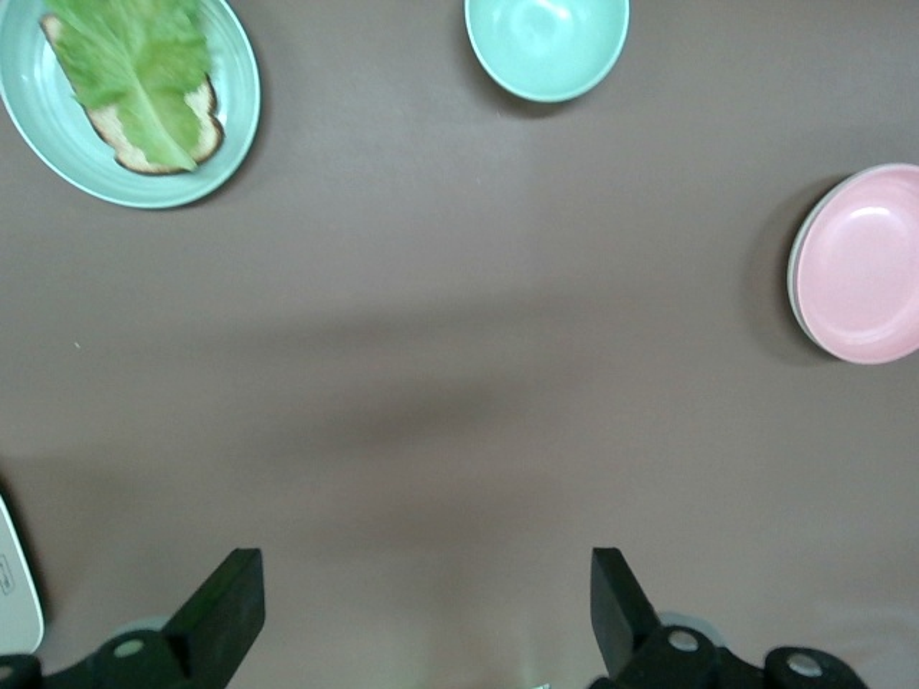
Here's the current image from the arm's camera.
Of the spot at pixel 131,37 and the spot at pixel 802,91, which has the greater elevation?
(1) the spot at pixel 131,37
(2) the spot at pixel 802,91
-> 1
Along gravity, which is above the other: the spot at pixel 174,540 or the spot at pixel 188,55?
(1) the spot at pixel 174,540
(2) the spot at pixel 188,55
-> 2
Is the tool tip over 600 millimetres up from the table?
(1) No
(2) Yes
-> 1
